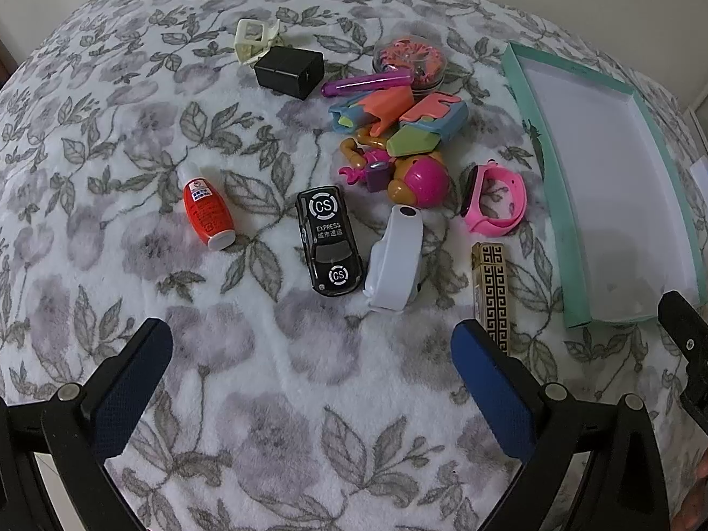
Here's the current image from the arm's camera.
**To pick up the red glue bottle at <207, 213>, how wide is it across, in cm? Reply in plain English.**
The estimated width of the red glue bottle at <207, 213> is 3 cm.

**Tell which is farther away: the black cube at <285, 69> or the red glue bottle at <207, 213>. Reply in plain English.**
Depth comparison of the black cube at <285, 69> and the red glue bottle at <207, 213>: the farther is the black cube.

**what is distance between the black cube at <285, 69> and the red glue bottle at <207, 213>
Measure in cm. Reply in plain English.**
A string stretched from the black cube at <285, 69> to the red glue bottle at <207, 213> would measure 14 cm.

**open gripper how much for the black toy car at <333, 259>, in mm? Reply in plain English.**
The breadth of the black toy car at <333, 259> is about 30 mm.

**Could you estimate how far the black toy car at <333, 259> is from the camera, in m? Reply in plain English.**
Looking through the camera, the black toy car at <333, 259> is about 0.20 m away.

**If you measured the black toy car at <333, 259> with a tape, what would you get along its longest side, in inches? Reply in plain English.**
Measured along its longest side, the black toy car at <333, 259> is about 3 in.

